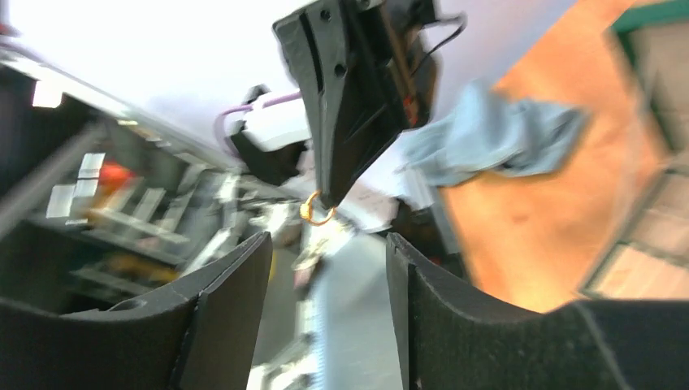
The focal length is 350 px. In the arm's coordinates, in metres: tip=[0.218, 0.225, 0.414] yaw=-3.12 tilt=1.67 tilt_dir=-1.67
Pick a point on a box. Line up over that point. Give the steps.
Box: at (639, 271)
Going straight down, the gripper lands: below the image
Gap right in the image ≈ 0.047 m
Gap up in the image ≈ 0.111 m
Image right, in the arm's axes = (cos(yaw), sin(yaw)) = (cos(-3.12), sin(-3.12)) = (-1.000, -0.022)
Image up, in the arm's axes = (-sin(yaw), cos(yaw)) = (0.022, -1.000)
Move = gap right · image right + gap up · image up = 0.047 · (-1.000, -0.022) + 0.111 · (0.022, -1.000) = (-0.045, -0.112) m
Goal = tip + move = (0.218, 0.225) + (-0.045, -0.112) = (0.173, 0.113) m
Length of the move = √((-0.045)² + (-0.112)²) = 0.121 m
Lined up already (within 0.02 m)? 0.121 ≥ 0.02, so no
